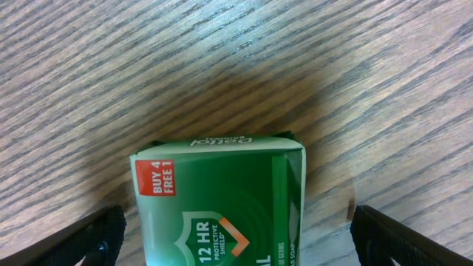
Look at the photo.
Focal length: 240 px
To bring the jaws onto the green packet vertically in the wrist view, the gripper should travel 1.0 inches up.
